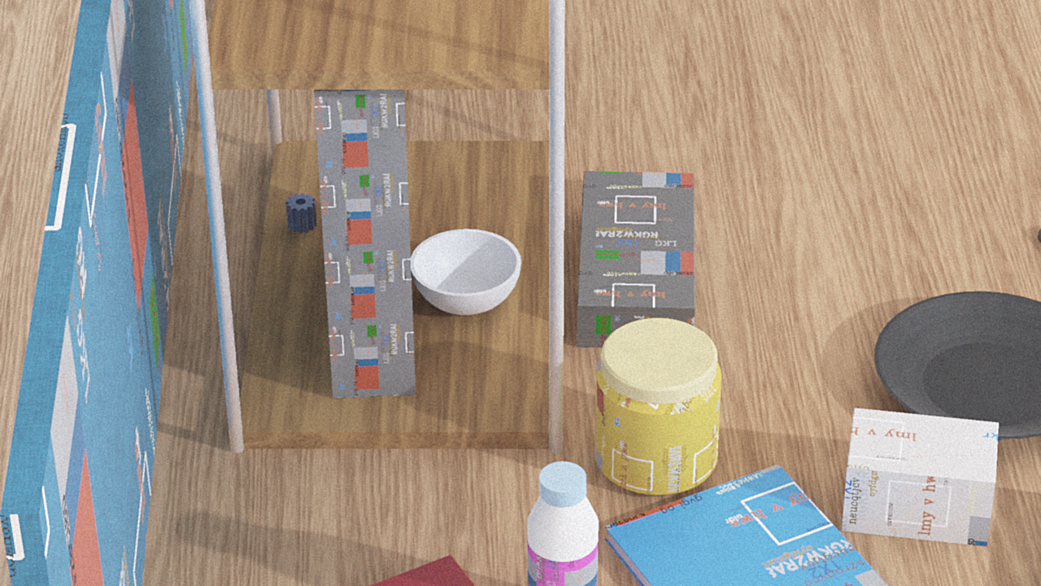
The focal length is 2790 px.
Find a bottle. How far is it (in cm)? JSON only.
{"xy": [562, 530], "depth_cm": 179.4}
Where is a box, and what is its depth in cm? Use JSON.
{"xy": [634, 251], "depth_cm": 212.9}
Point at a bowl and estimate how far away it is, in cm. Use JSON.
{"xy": [465, 270], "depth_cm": 214.1}
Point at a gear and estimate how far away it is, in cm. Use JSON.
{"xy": [301, 213], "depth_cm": 218.3}
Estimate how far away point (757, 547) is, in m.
1.91
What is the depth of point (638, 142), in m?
2.32
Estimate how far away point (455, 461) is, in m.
2.00
